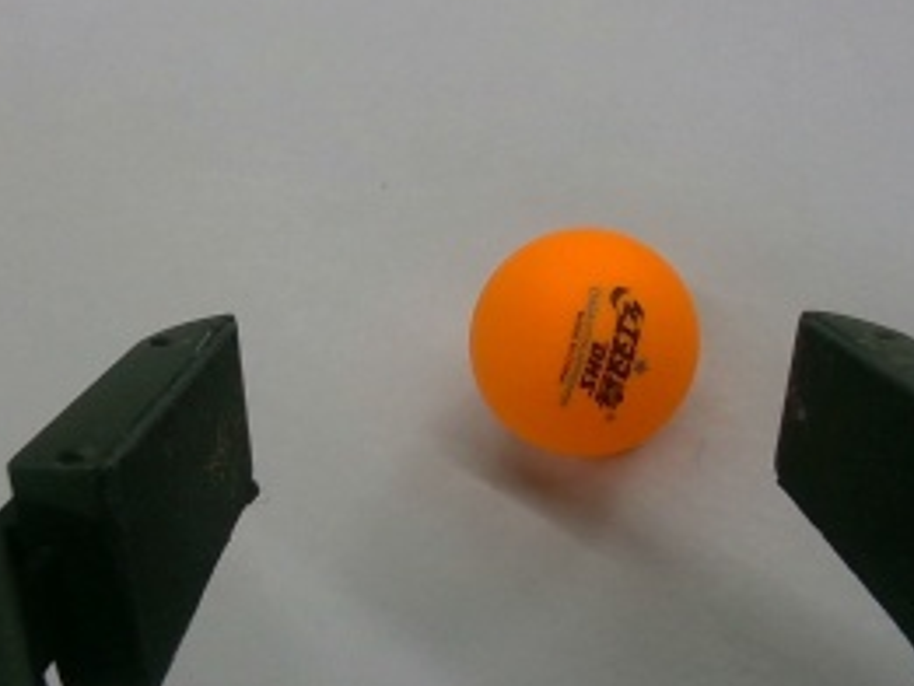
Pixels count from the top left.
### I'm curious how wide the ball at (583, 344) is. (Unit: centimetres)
Around 3.7 cm, I'd say.

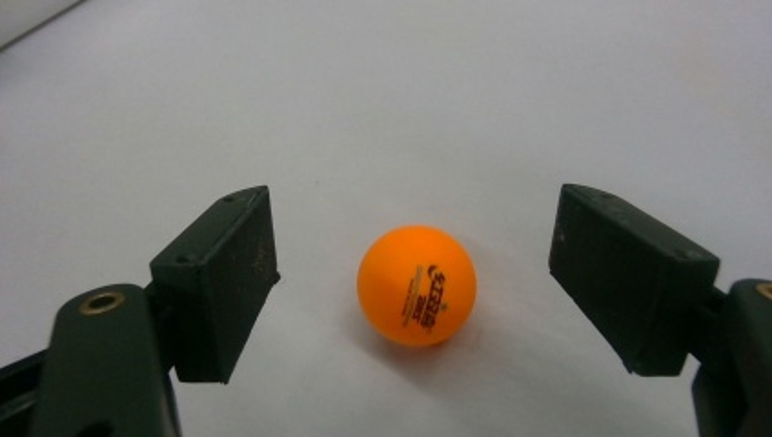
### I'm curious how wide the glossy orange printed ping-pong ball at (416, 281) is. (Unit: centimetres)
Around 3.7 cm, I'd say.

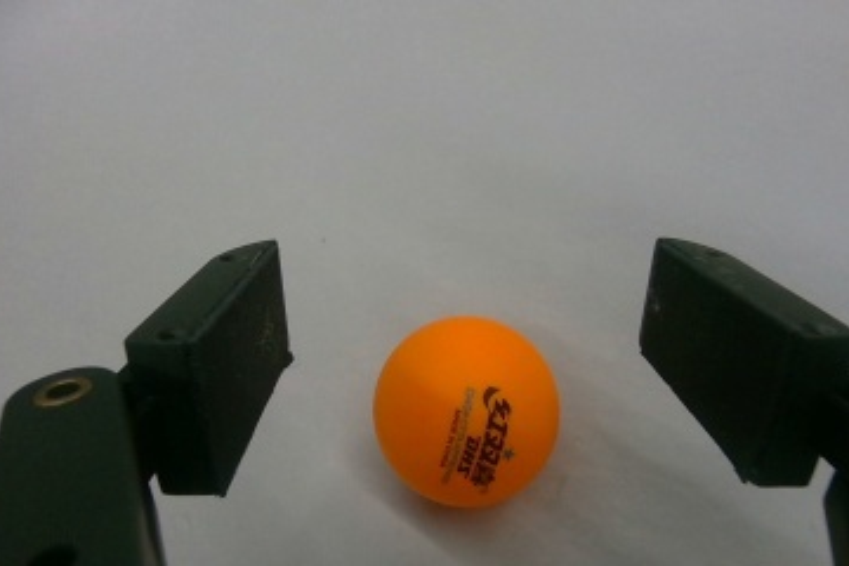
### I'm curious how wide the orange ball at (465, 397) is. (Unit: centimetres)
Around 3.7 cm, I'd say.

